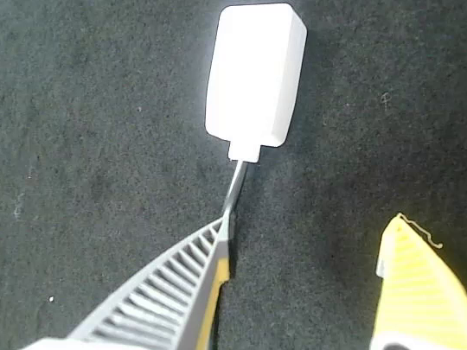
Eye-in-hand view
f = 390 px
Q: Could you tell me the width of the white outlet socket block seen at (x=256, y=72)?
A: The real width of the white outlet socket block seen at (x=256, y=72) is roughly 3.4 centimeters.
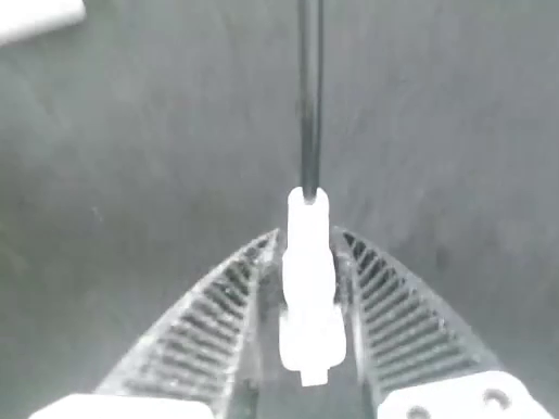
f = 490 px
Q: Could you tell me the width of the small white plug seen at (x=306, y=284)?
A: The real width of the small white plug seen at (x=306, y=284) is roughly 1.3 centimeters.
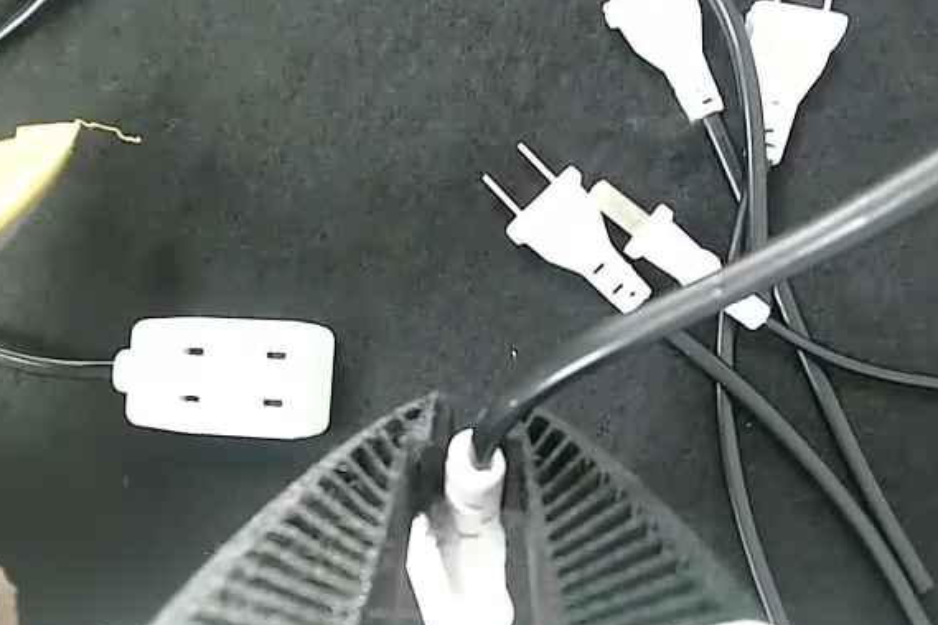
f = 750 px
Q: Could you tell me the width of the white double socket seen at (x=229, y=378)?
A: The real width of the white double socket seen at (x=229, y=378) is roughly 2.9 centimeters.
